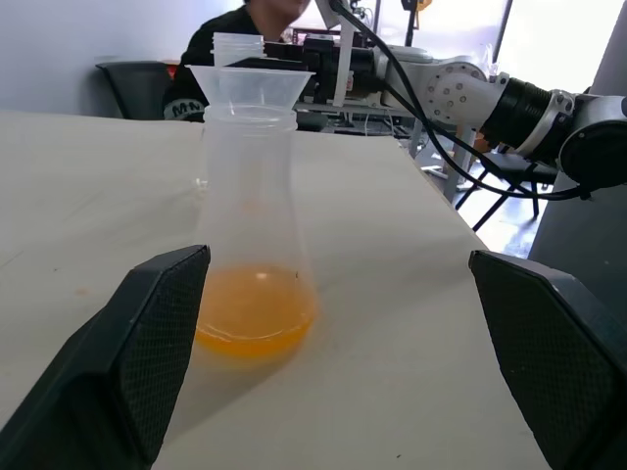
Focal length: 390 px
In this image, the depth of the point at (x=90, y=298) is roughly 0.252 meters.
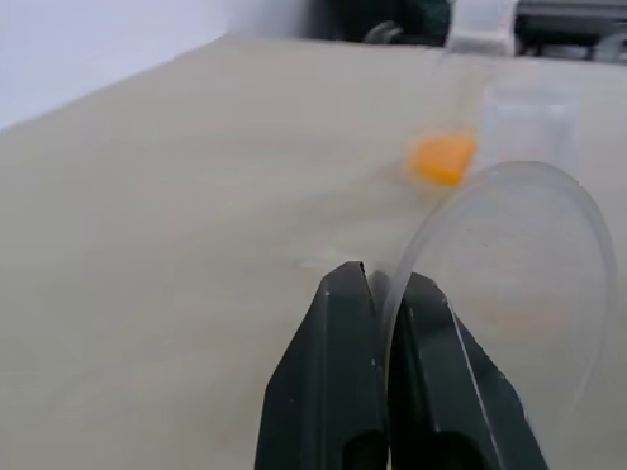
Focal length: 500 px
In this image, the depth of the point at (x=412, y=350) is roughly 0.067 meters.
